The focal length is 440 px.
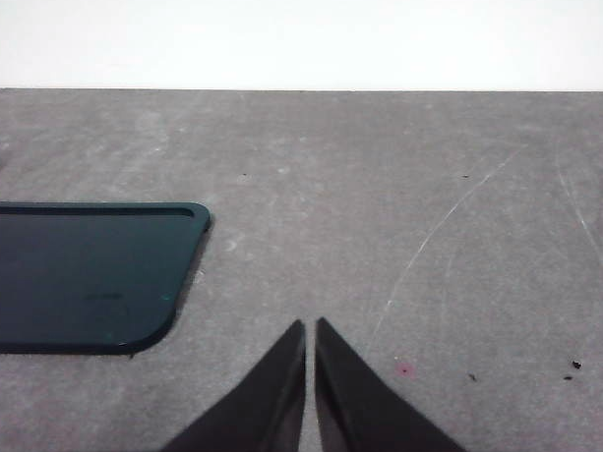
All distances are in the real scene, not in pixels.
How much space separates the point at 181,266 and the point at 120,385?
0.096 meters

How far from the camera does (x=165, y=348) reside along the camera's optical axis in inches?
10.48

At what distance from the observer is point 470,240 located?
1.166 feet

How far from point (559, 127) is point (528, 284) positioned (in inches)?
13.29

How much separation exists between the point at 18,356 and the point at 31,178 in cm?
24.7

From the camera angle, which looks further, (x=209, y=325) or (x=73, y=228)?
(x=73, y=228)

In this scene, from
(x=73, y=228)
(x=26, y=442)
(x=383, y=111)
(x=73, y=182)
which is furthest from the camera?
(x=383, y=111)

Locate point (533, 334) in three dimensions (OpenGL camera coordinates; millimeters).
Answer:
(143, -67, -272)

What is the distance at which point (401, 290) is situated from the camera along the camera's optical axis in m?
0.306

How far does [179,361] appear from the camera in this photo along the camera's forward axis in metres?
0.257

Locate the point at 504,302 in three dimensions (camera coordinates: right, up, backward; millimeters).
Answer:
(135, -51, -296)

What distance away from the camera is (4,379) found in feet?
0.814

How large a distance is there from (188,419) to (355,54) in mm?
568

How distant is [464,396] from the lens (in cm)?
23.6

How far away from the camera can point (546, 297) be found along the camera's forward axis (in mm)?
299

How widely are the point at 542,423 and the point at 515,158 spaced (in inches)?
13.00

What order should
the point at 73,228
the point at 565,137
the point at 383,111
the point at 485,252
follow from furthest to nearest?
the point at 383,111, the point at 565,137, the point at 73,228, the point at 485,252

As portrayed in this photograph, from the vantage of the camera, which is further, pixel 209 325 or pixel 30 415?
pixel 209 325

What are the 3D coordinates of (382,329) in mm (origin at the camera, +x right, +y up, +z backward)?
(50, -65, -276)

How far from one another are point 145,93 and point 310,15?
0.887 feet

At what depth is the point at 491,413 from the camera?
22.7cm

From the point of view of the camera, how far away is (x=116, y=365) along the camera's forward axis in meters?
0.256

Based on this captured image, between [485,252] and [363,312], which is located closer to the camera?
[363,312]
